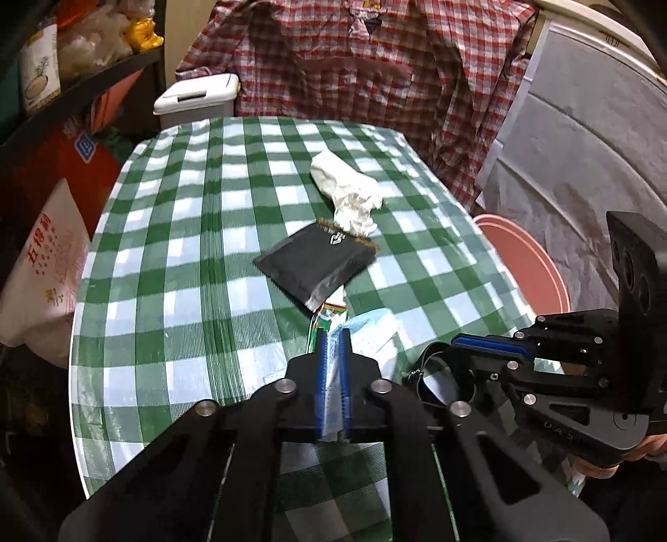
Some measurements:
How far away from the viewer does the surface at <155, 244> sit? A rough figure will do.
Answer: about 198 mm
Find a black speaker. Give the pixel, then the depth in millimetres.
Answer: not in this picture
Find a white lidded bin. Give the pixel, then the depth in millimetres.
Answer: <196, 98>, 389 mm
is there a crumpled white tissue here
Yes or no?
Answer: yes
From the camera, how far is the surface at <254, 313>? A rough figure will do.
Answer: about 181 mm
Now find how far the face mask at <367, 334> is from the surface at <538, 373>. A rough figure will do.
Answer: about 101 mm
